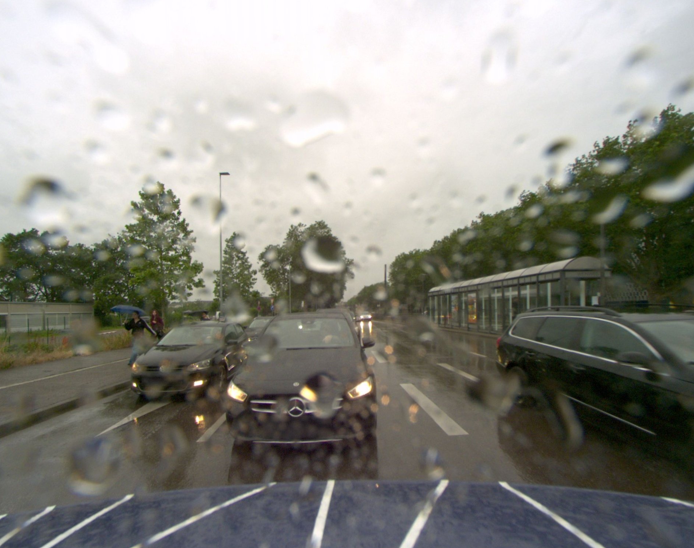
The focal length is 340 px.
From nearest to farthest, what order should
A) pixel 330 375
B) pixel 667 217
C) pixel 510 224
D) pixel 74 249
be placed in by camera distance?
pixel 330 375 → pixel 667 217 → pixel 510 224 → pixel 74 249

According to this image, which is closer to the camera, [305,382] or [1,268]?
[305,382]

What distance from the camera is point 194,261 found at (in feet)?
65.9

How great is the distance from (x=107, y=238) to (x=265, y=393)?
6958 cm

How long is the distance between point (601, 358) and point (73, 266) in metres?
70.4

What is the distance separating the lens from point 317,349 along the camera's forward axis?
218 inches

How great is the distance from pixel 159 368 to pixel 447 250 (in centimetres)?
6534

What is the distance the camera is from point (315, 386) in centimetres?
354

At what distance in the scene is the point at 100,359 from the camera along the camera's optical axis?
1102 cm

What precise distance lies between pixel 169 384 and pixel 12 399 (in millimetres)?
3338

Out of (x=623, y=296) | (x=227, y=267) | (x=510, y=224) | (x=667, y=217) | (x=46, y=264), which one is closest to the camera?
(x=227, y=267)

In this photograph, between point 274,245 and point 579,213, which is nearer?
point 579,213

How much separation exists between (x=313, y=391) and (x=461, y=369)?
6622 mm

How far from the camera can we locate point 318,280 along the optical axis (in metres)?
58.0

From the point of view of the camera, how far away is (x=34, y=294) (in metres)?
64.0

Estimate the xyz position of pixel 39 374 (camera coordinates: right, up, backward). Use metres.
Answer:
(-8.17, -2.64, -8.27)

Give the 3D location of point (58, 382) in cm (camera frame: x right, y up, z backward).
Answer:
(-685, -255, -741)

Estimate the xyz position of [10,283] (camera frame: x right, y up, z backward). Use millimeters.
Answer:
(-57301, -1528, -54699)

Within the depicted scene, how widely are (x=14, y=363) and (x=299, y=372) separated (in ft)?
31.9

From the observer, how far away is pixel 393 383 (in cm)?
740

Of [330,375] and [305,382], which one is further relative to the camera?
[330,375]

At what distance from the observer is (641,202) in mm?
29964

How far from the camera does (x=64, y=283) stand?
53515 millimetres
